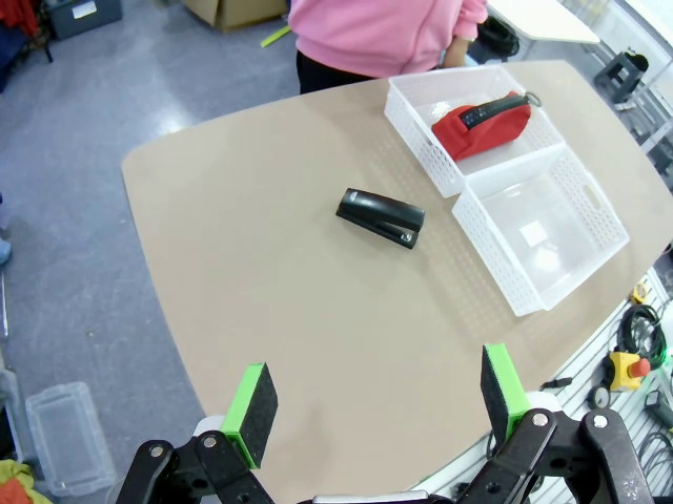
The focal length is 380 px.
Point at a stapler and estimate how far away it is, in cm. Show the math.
Position in the image: (381, 216)
Edge pixels: (344, 196), (420, 231)
Size in the image = sqrt((420 - 344)^2 + (231 - 196)^2) = 84 px
Real size ≈ 11.2 cm
Distance from the camera = focal length * real size / size in the image = 380 * 11.2 / 84 = 50.7 cm
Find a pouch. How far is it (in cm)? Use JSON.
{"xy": [482, 123], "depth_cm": 53.7}
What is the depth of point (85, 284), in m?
1.302
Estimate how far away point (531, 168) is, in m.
0.601
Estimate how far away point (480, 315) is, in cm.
51.2
